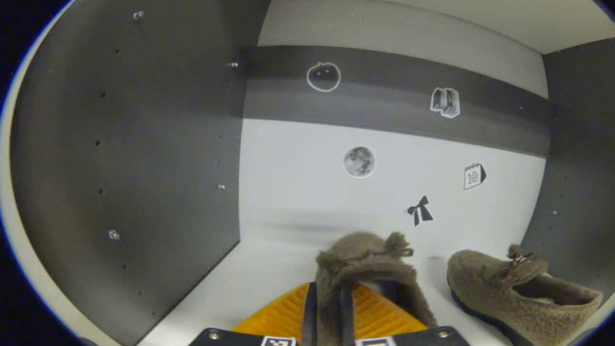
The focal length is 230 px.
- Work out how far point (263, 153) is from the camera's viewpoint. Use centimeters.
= 30.0
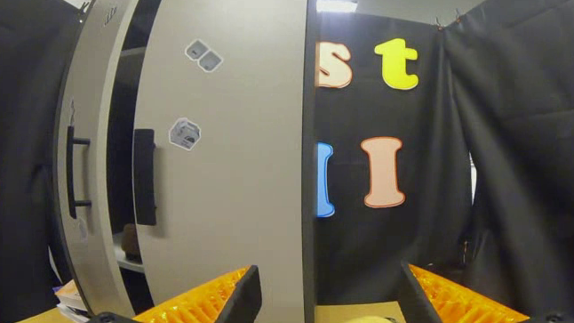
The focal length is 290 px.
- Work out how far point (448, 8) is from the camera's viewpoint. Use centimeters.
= 106.8
